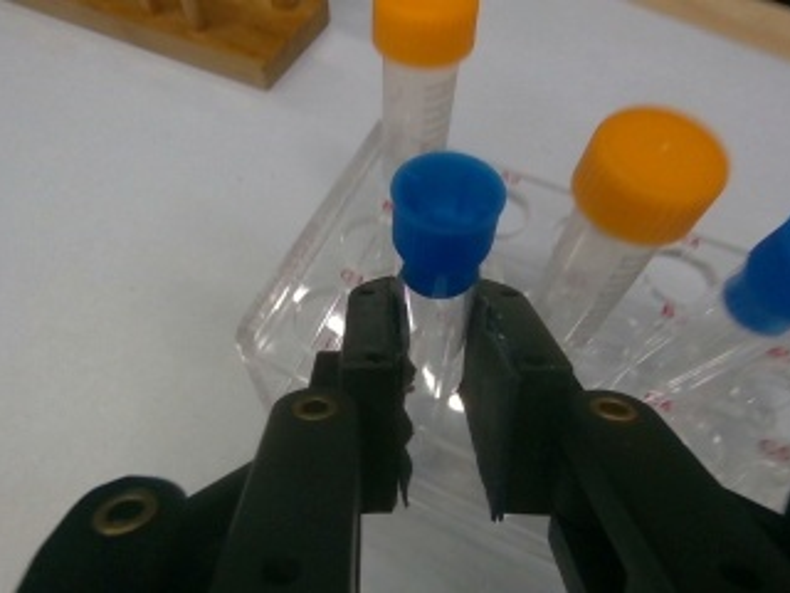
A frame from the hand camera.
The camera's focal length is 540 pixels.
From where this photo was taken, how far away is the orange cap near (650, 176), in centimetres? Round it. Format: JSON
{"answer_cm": 8}
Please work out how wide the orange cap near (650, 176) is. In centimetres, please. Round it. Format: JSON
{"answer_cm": 2}
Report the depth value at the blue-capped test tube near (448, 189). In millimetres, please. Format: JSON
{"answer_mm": 71}
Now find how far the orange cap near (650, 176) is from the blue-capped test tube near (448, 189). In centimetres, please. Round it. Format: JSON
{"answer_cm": 3}
